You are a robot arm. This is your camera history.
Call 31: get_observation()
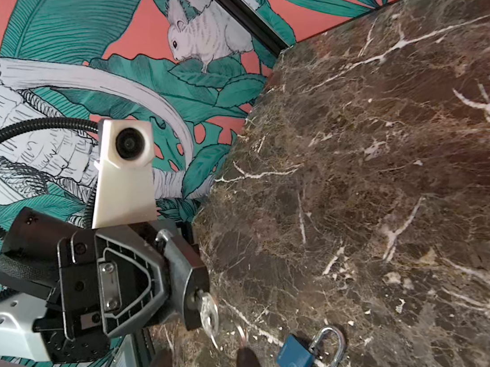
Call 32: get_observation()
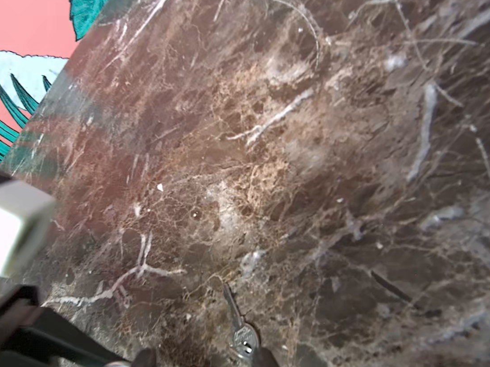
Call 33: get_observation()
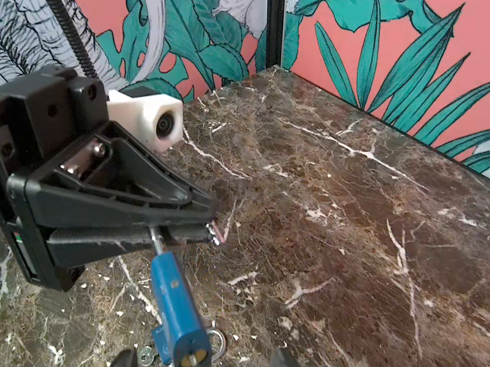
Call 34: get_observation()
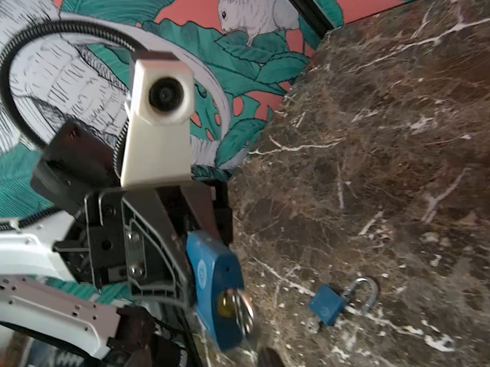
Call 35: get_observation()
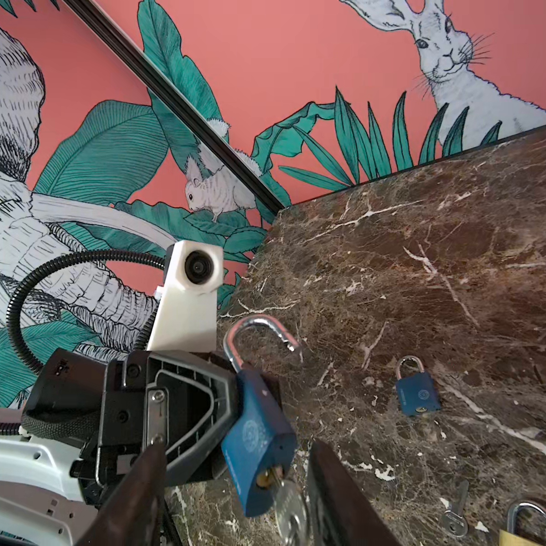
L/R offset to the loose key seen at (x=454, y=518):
Right by 19.2cm
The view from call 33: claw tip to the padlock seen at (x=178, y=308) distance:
1.7cm
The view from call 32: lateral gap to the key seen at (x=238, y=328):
Right by 2.3cm
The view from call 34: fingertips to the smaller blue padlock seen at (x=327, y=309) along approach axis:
19.6cm
